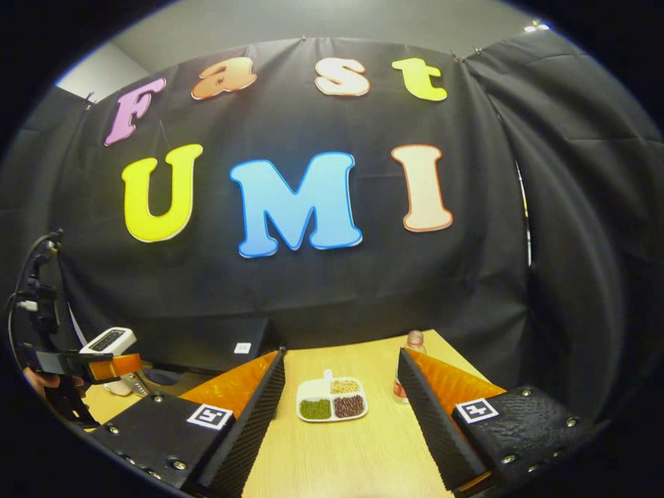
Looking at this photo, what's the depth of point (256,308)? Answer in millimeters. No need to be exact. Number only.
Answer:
619
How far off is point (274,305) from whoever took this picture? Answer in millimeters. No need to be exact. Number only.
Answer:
620
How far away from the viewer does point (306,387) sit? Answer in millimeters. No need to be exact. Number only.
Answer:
486
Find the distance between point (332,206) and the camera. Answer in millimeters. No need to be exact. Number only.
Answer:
574
